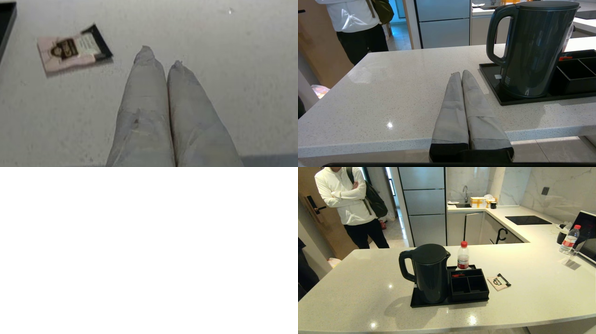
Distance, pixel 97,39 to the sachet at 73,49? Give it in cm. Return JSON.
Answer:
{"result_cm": 3.8}
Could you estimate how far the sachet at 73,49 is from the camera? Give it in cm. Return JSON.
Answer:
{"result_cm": 51.6}
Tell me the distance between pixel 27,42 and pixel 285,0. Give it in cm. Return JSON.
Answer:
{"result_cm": 42.4}
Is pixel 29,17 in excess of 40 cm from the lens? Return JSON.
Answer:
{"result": true}
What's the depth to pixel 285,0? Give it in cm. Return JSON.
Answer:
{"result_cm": 64.2}
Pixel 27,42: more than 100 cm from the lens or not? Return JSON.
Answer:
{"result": false}
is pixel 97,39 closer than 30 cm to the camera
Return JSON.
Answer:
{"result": false}
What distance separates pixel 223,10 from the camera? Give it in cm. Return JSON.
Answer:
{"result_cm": 61.4}
